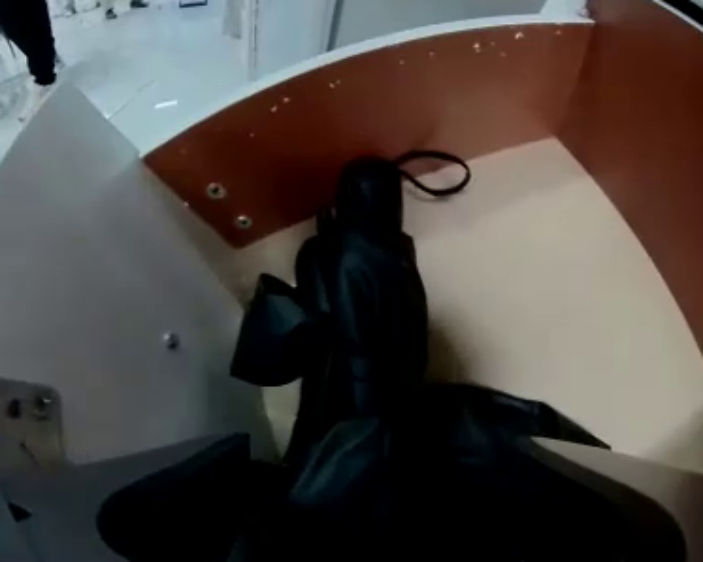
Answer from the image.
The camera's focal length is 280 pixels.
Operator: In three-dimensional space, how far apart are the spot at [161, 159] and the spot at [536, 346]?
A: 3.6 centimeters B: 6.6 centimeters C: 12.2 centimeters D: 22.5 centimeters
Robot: D
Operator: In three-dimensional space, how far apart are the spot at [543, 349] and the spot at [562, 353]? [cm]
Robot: 1.2 centimeters
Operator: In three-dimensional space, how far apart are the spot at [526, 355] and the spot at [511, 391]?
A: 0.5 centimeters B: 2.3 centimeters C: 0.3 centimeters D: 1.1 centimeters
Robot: B
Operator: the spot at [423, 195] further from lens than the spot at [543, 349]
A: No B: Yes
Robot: B
